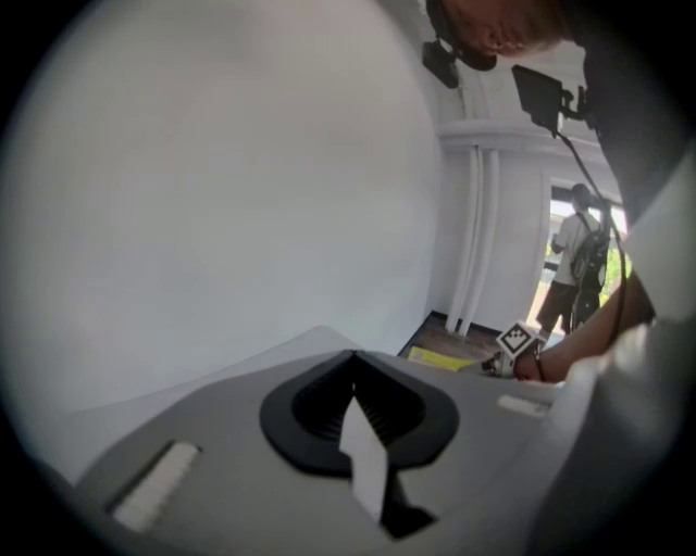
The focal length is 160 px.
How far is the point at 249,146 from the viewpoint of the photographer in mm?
250

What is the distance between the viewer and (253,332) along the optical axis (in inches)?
14.15

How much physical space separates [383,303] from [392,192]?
0.544 metres

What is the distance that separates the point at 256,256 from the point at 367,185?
0.451m

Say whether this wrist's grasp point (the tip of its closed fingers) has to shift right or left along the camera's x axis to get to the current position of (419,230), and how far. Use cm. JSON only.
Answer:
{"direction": "right", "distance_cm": 46.0}

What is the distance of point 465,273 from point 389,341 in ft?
3.380

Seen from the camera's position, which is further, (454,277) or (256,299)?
(454,277)

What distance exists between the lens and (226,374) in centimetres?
30.2

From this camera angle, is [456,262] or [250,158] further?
[456,262]

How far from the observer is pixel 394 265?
839 mm

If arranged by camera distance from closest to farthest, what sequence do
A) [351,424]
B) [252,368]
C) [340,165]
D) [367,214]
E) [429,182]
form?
[351,424] < [252,368] < [340,165] < [367,214] < [429,182]

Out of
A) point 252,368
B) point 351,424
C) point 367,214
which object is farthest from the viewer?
point 367,214

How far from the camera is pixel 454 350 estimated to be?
134.5 cm

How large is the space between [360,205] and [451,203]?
1.429m

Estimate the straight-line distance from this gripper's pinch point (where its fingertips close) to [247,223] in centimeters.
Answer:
33.1

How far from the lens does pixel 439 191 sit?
1273mm

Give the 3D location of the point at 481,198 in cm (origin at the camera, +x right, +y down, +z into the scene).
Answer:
(120.2, -71.3, 117.0)

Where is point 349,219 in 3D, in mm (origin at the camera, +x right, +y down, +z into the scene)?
(2, -187, 525)

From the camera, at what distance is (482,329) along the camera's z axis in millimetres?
1529

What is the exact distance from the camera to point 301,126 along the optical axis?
12.41 inches

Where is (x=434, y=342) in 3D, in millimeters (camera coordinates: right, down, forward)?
(832, 650, 1430)

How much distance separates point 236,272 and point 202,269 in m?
0.068

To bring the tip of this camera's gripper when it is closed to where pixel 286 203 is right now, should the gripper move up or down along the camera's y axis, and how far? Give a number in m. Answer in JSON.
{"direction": "up", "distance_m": 0.225}

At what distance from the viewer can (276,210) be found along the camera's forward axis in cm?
34.0

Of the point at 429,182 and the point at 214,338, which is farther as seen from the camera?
the point at 429,182

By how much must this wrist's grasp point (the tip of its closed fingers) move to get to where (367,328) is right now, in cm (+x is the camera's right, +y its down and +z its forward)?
(7.8, 19.9, 65.5)

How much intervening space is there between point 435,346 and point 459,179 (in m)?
1.683
